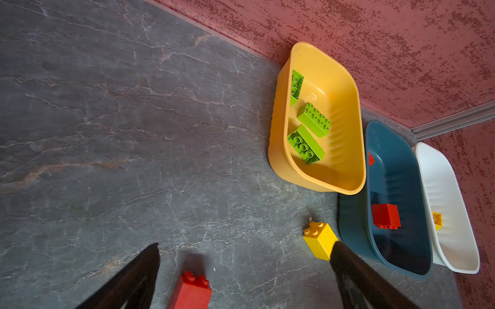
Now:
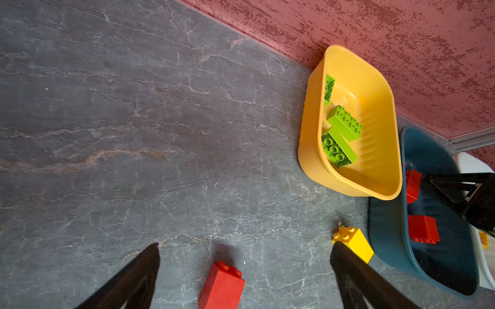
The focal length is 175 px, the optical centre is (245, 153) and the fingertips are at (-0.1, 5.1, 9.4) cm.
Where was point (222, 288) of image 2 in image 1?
[187, 301]
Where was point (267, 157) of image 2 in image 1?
[237, 159]
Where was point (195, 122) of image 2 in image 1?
[156, 127]
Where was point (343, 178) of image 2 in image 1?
[308, 176]
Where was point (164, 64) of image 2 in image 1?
[118, 64]
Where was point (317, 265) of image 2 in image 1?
[288, 262]
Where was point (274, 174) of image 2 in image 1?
[244, 176]
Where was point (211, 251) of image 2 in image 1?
[177, 263]
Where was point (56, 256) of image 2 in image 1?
out of view
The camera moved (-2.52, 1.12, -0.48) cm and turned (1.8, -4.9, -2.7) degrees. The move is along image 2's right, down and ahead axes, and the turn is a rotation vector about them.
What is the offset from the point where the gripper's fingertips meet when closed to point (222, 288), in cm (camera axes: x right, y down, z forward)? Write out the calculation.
In image 1: (187, 301)
Lens distortion: small
Without the rotation = (187, 301) rotated by (-1.8, 4.9, 2.7) degrees = (195, 304)
Disparity in x = 195 - 222 = -27 px
Pixels from centre = 195 - 245 = -50 px
Depth = (focal length * move right - pixels from centre * move ahead) / disparity = (175 * (-2.52) - (-50) * (-0.48)) / (-27) = (-441 - 24) / (-27) = -465 / (-27) = 17.2 cm
Right of the camera ≈ -2.3 cm
Down from the camera ≈ 12.5 cm
From the fingertips = (right, down, depth) - fingertips = (-2.3, 12.5, 17.2) - (-0.1, 5.1, 9.4) = (-2.2, 7.4, 7.8) cm
Is that point where the fingertips would close? no
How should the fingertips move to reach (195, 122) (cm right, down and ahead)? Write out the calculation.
In image 1: (156, 127)
Lens distortion: small
Without the rotation = (156, 127) rotated by (-1.8, 4.9, 2.7) degrees = (176, 130)
Disparity in x = 176 - 195 = -19 px
Pixels from centre = 176 - 245 = -69 px
Depth = (focal length * move right - pixels from centre * move ahead) / disparity = (175 * (-2.52) - (-69) * (-0.48)) / (-19) = (-441 - 33.12) / (-19) = -474.12 / (-19) = 25.0 cm
Right of the camera ≈ -7.2 cm
Down from the camera ≈ -4.1 cm
From the fingertips = (right, down, depth) - fingertips = (-7.2, -4.1, 25.0) - (-0.1, 5.1, 9.4) = (-7.1, -9.2, 15.6) cm
Is that point where the fingertips would close? no
